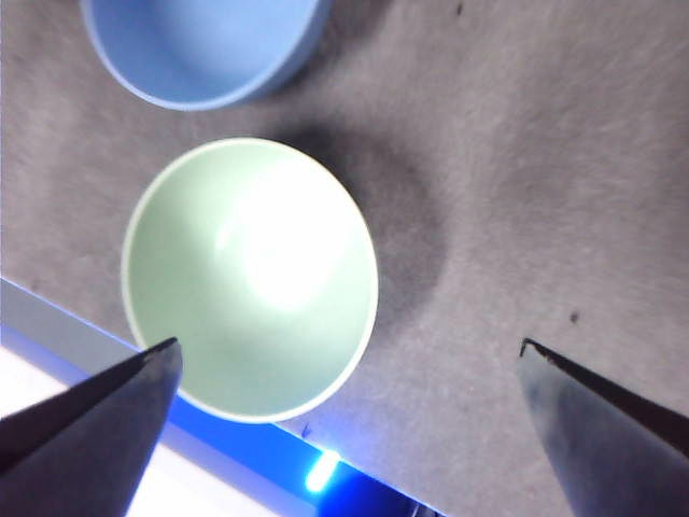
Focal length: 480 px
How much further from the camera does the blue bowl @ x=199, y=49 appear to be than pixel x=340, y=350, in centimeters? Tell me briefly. Compared with pixel x=340, y=350, the blue bowl @ x=199, y=49 is farther from the lens by 4.6 cm.
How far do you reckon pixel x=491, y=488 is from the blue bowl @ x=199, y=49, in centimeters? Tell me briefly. The vector from pixel x=491, y=488 to the blue bowl @ x=199, y=49 has a length of 29.7 cm.
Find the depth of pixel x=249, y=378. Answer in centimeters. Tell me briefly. The depth of pixel x=249, y=378 is 25.7 cm.
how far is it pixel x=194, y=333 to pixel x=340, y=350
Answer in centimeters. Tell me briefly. Measured point to point, pixel x=194, y=333 and pixel x=340, y=350 are 8.9 cm apart.
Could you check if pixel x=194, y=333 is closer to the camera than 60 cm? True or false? True
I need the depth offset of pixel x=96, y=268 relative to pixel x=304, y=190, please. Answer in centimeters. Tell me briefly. The range offset of pixel x=96, y=268 beyond pixel x=304, y=190 is 5.5 cm.
